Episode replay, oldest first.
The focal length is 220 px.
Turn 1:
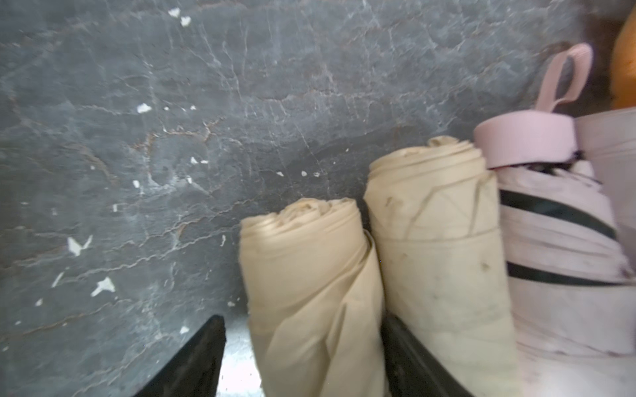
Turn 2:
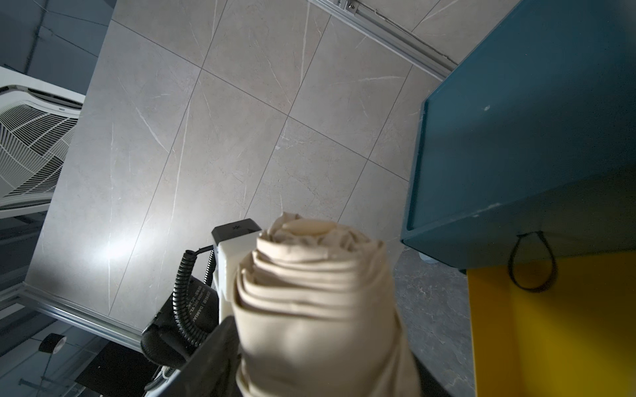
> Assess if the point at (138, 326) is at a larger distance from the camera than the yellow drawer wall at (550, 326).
Yes
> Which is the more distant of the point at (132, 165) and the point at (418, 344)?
The point at (132, 165)
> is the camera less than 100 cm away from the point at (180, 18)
Yes
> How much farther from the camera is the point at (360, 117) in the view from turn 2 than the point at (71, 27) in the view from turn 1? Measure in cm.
50.1 cm
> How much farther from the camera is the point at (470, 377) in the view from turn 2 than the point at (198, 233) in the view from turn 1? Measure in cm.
20.2 cm
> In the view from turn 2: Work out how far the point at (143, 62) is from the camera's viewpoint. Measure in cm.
57.5 cm
